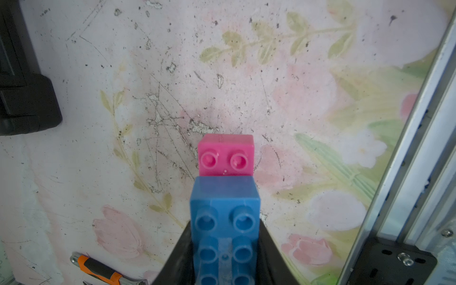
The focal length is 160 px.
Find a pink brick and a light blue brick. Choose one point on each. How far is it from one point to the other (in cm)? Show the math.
Pink brick: pixel (225, 151), depth: about 8.6 cm
Light blue brick: pixel (225, 197), depth: about 7.1 cm
Offset in the image plane: about 1.8 cm
Depth offset = 8.6 - 7.1 = 1.5 cm
Total distance = sqrt(offset in the image plane^2 + depth offset^2) = sqrt(1.8^2 + 1.5^2) = 2.3 cm
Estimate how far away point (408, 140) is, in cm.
17.1
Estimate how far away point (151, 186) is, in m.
0.253
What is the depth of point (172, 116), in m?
0.215
